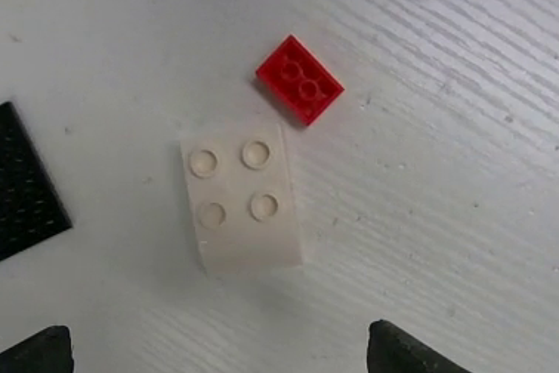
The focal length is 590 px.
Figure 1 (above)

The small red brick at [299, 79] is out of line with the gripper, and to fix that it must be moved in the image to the left.
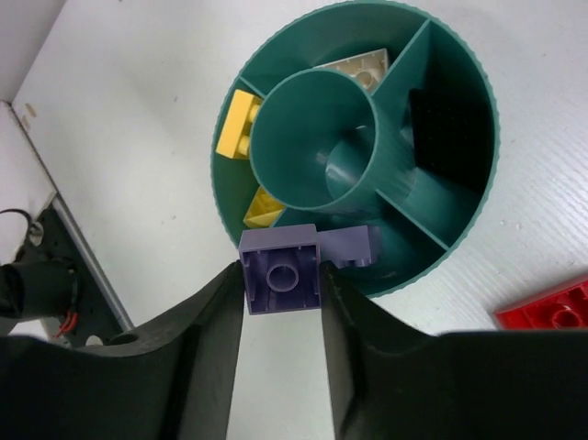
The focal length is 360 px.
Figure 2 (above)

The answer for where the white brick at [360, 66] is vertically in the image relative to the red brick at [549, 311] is up.
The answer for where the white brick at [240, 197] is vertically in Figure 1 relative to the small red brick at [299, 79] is down.
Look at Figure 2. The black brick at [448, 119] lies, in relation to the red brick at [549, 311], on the left side of it in the image.
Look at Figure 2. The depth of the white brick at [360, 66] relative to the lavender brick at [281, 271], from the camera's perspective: farther.
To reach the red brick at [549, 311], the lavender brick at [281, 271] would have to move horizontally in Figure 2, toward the right.
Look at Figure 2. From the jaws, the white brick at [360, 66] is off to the right as seen in the photo.
